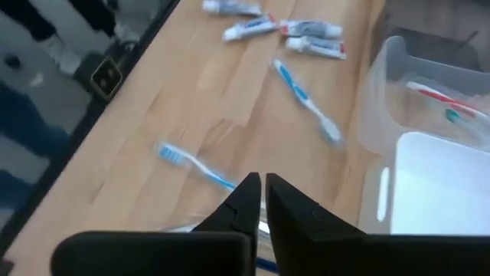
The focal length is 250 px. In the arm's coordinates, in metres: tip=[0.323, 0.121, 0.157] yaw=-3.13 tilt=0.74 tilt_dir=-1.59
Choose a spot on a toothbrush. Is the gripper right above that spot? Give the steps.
Toothbrush: pixel (331, 131)
Going straight down, the gripper lands at: (248, 214)
Gap right in the picture ≈ 0.107 m
Gap up in the picture ≈ 0.104 m
Picture right, in the arm's axes = (cos(yaw), sin(yaw)) = (cos(-3.13), sin(-3.13)) = (-1.000, -0.012)
Picture up, in the arm's axes = (-sin(yaw), cos(yaw)) = (0.012, -1.000)
Move = gap right × picture right + gap up × picture up = 0.107 × (-1.000, -0.012) + 0.104 × (0.012, -1.000) = (-0.106, -0.105) m
New position = tip + move = (0.323, 0.121) + (-0.106, -0.105) = (0.217, 0.016) m
Distance to move = √((-0.106)² + (-0.105)²) = 0.149 m
Lined up (within 0.02 m)? 0.149 ≥ 0.02, so no
